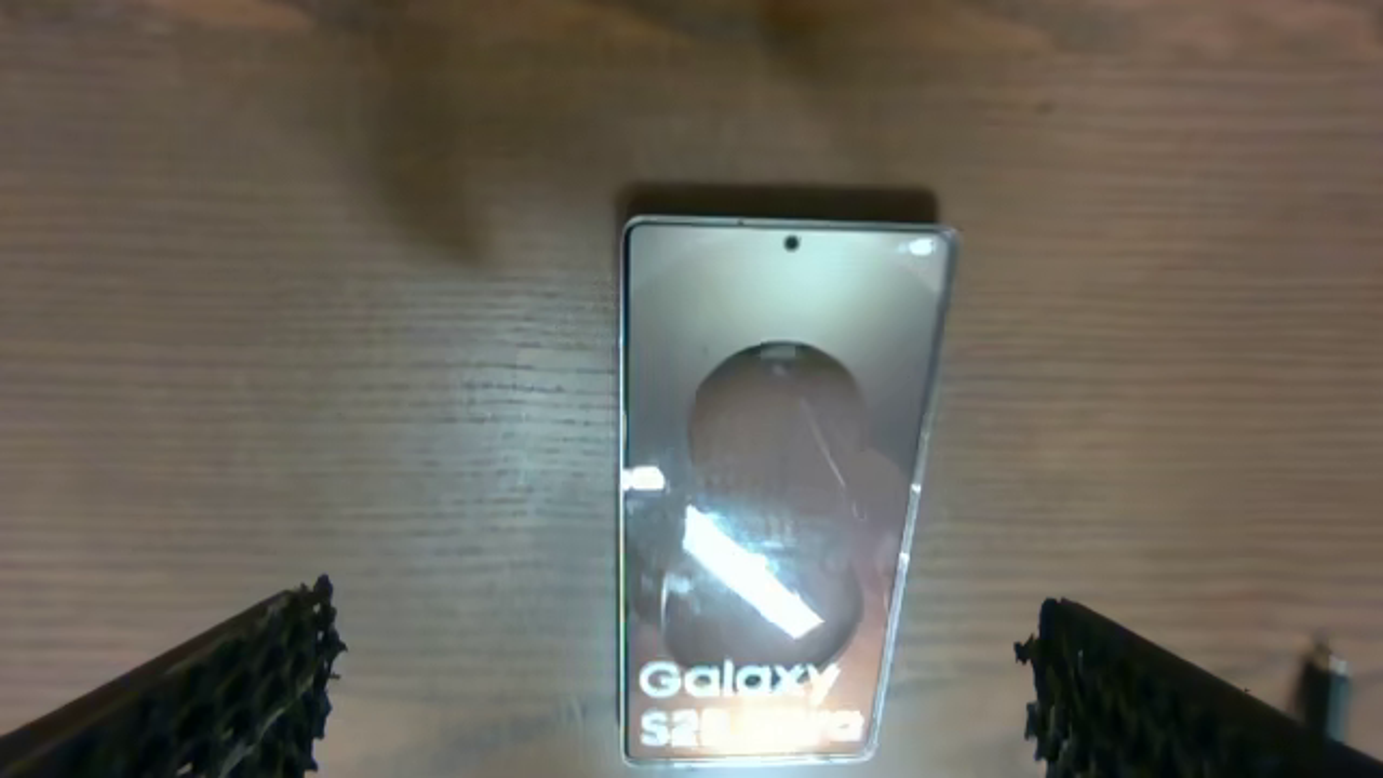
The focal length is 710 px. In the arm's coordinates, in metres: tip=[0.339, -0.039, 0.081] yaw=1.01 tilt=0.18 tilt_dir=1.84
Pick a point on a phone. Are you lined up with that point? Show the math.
Phone: pixel (781, 312)
Where the gripper would land: (653, 421)
Offset right in the picture ≈ 0.030 m
Offset up in the picture ≈ 0.027 m
Picture right, in the arm's axes = (cos(yaw), sin(yaw)) = (cos(1.01), sin(1.01)) = (0.532, 0.847)
Picture up, in the arm's axes = (-sin(yaw), cos(yaw)) = (-0.847, 0.532)
Move = offset right × picture right + offset up × picture up = 0.030 × (0.532, 0.847) + 0.027 × (-0.847, 0.532) = (-0.007, 0.040) m
New position = tip + move = (0.339, -0.039) + (-0.007, 0.040) = (0.332, 0.001) m
Length of the move = √((-0.007)² + 0.040²) = 0.041 m
Lined up (within 0.02 m)? 0.041 ≥ 0.02, so no
